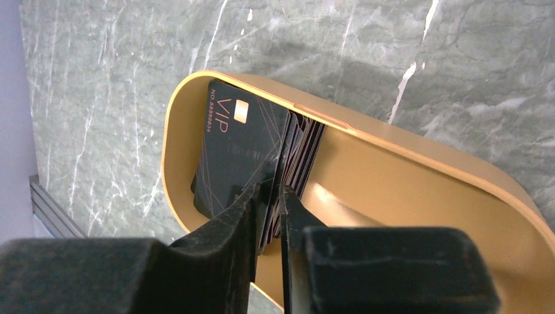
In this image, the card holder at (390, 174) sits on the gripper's right.
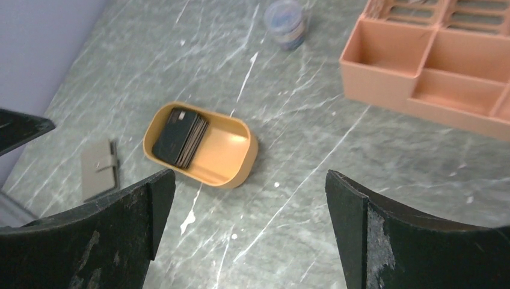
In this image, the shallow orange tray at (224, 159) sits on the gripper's left.
